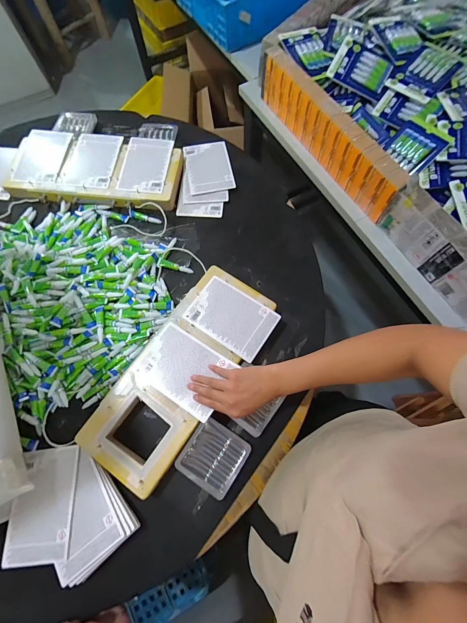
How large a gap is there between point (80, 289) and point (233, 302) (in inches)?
12.67

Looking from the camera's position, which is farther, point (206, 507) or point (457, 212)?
point (457, 212)

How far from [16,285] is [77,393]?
0.260 meters

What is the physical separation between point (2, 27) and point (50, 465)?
2.410 metres

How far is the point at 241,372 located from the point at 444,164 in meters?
0.641

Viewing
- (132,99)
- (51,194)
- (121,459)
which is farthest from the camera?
(132,99)

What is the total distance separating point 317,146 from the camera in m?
0.721

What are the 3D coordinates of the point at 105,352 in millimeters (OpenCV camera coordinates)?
(-259, 83, 573)

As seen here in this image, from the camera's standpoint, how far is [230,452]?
1.702 ft

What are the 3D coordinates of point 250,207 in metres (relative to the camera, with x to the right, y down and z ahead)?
(0.043, -0.263, 0.716)

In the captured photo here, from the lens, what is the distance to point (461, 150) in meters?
0.602

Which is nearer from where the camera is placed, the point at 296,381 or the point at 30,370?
the point at 296,381

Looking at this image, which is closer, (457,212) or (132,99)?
(457,212)

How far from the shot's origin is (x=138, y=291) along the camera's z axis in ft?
2.034

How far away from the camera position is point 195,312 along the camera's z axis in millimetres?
582

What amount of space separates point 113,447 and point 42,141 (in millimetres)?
772

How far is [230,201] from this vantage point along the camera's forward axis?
0.714 m

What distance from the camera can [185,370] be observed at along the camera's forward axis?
1.708ft

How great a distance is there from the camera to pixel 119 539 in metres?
0.457

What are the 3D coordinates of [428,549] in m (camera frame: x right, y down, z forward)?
(0.124, 0.151, 0.180)

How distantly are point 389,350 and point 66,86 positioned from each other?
2.713m

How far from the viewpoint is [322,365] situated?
1.435ft

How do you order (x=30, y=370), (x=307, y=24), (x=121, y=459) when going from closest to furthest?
(x=121, y=459)
(x=30, y=370)
(x=307, y=24)
